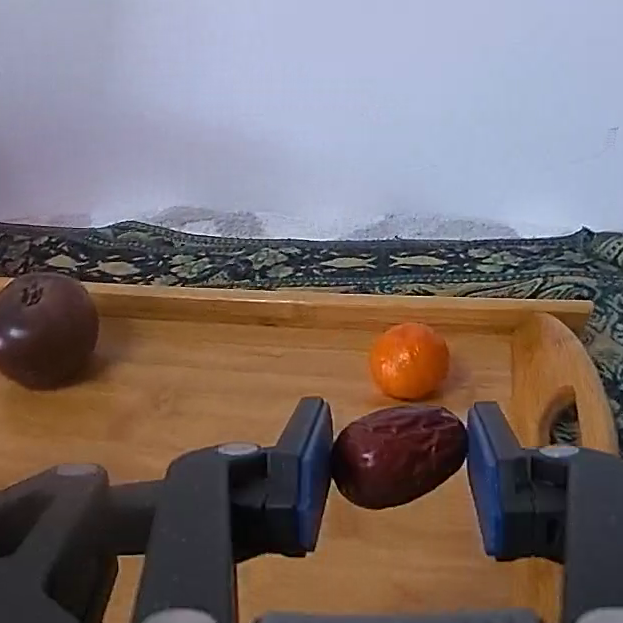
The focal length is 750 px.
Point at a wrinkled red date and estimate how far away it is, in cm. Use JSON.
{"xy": [389, 457], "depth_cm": 12.8}
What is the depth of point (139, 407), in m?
0.341
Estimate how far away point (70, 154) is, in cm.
63.0
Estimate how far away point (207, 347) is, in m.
0.387
